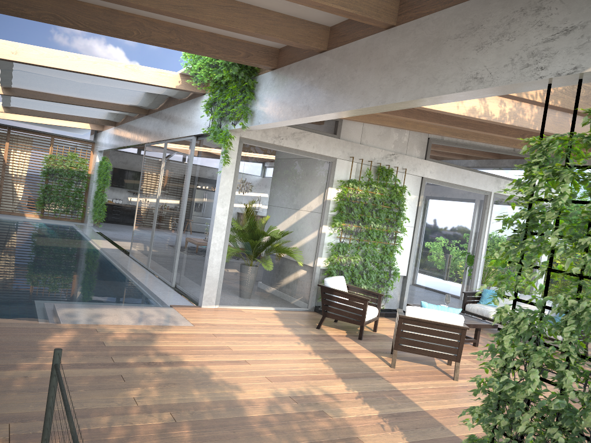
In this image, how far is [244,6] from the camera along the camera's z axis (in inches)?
197

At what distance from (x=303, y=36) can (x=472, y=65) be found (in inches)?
86.8

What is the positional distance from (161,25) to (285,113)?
170 cm

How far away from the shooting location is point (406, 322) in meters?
6.00

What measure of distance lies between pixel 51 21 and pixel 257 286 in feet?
15.4

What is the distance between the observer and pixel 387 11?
446 cm

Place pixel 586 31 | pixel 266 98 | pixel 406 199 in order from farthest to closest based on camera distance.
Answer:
pixel 406 199
pixel 266 98
pixel 586 31

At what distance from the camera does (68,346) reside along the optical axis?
5.06 meters

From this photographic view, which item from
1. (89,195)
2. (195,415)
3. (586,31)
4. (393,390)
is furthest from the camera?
(89,195)

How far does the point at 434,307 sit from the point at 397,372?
0.91 m

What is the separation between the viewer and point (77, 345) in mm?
5139

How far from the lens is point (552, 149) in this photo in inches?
122

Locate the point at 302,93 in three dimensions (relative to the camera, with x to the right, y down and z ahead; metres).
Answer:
(0.08, -1.45, 5.81)

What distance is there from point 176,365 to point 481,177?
304 inches

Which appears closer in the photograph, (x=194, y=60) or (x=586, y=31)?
(x=586, y=31)

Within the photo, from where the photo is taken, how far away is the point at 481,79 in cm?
358

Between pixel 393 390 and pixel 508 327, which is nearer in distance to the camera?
pixel 508 327

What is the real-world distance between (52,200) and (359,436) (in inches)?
694

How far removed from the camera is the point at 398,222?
9.14m

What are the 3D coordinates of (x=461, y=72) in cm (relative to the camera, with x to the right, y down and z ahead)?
(122, -110, 376)

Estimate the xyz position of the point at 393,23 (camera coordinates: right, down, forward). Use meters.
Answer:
(0.87, -1.74, 4.50)

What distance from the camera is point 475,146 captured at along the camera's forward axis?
10.3 metres
